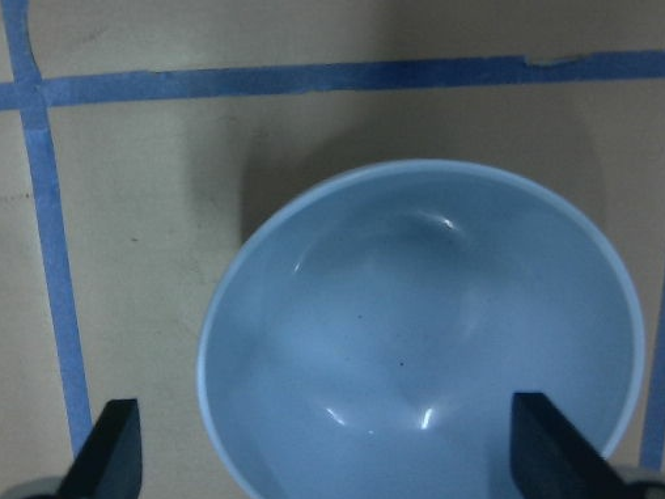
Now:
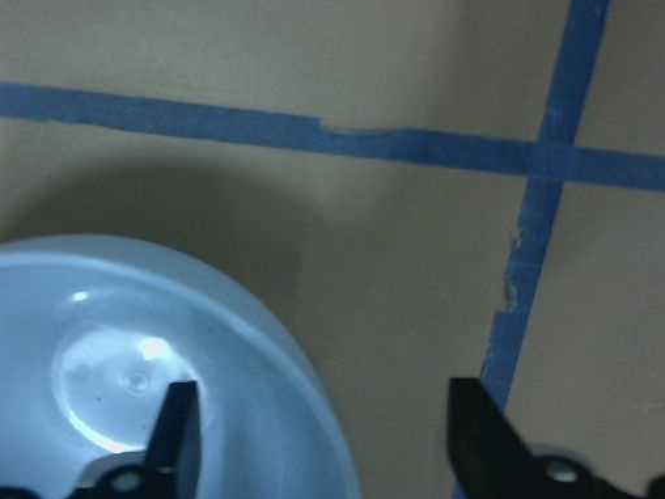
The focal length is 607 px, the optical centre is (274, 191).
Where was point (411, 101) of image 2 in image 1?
[596, 30]
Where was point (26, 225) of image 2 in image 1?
[291, 180]
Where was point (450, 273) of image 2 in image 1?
[638, 165]
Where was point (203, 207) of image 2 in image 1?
[434, 142]
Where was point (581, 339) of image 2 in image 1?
out of view
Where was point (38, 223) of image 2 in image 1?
[300, 176]
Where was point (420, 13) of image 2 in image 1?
out of view
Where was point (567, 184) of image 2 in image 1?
out of view
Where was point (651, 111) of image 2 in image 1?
out of view
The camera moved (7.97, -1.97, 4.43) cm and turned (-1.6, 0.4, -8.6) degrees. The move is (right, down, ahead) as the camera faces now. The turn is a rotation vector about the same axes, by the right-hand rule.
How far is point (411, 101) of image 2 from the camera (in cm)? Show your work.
In image 1: (596, 30)
Lens distortion: small
With the camera's turn undone = (596, 30) rotated by (1.6, -0.4, 8.6) degrees = (614, 62)
Parallax in x = 614 - 411 = 203 px
Pixels from centre = 614 - 274 = 340 px
Depth = (focal length · move right - pixels from centre · move ahead) / parallax = (607 · 7.97 - 340 · 4.43) / 203 = (4837.79 - 1506.2) / 203 = 3331.59 / 203 = 16.4 cm
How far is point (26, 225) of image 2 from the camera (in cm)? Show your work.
In image 1: (291, 180)
Lens distortion: small
With the camera's turn undone = (291, 180) rotated by (1.6, -0.4, 8.6) degrees = (290, 165)
Parallax in x = 290 - 26 = 264 px
Pixels from centre = 290 - 274 = 16 px
Depth = (focal length · move right - pixels from centre · move ahead) / parallax = (607 · 7.97 - 16 · 4.43) / 264 = (4837.79 - 70.88) / 264 = 4766.91 / 264 = 18.1 cm
